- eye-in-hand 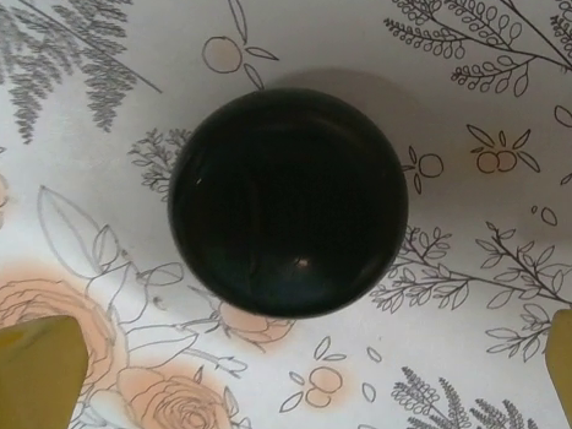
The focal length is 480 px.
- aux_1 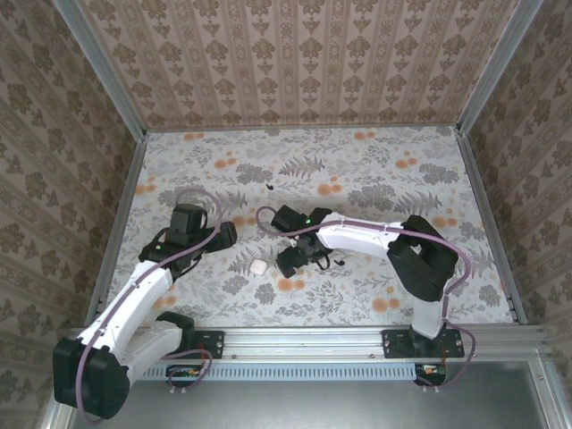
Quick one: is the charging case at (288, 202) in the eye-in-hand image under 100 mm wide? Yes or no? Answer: Yes.
